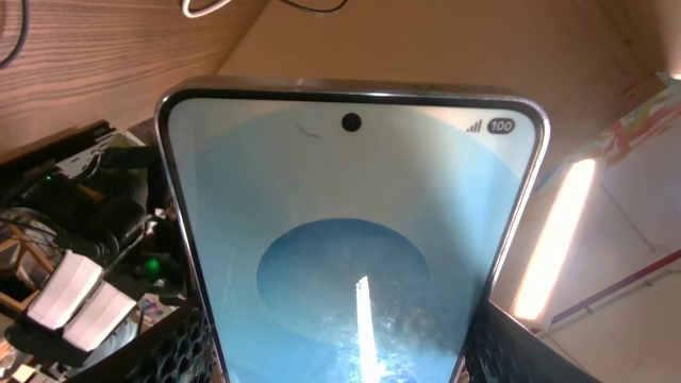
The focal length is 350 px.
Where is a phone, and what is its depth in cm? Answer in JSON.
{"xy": [351, 182], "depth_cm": 6.9}
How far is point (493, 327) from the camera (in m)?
0.081
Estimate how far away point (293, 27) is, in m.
0.787
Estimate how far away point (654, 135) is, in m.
2.102
